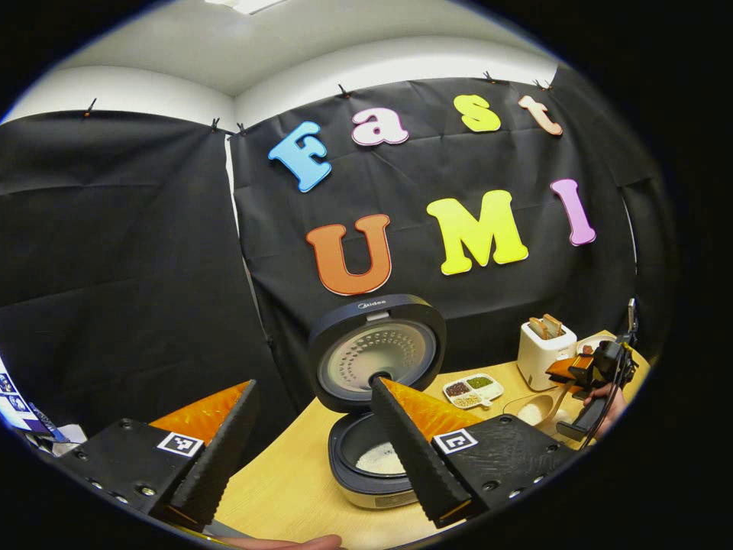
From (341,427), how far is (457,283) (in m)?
0.611

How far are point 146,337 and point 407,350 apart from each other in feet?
2.339

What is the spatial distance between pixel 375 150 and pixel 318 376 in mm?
874

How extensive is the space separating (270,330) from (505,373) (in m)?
0.877

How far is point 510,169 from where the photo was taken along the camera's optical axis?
28.78 inches

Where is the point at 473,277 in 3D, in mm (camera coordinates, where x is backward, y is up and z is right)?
(-763, -10, 362)

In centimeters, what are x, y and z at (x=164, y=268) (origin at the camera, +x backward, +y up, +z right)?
(-57.7, 2.5, -63.1)

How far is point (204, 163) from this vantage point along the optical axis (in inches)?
29.59

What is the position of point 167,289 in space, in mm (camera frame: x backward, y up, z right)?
(-578, -52, -618)

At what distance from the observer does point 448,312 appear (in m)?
0.762

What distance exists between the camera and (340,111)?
2.745ft

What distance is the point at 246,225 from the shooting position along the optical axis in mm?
904

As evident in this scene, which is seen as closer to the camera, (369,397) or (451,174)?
(369,397)

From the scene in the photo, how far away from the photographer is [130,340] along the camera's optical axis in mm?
424

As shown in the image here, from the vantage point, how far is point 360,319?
0.297 m

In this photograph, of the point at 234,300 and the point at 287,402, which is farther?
the point at 287,402

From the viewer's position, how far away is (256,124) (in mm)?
880

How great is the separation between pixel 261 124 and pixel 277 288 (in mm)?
897

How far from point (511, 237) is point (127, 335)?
1.264 m

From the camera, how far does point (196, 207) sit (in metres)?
0.714

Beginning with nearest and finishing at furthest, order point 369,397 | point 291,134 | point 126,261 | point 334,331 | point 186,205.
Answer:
1. point 334,331
2. point 369,397
3. point 126,261
4. point 186,205
5. point 291,134

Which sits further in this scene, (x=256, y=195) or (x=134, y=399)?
(x=256, y=195)

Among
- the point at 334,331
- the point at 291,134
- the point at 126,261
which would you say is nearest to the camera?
the point at 334,331
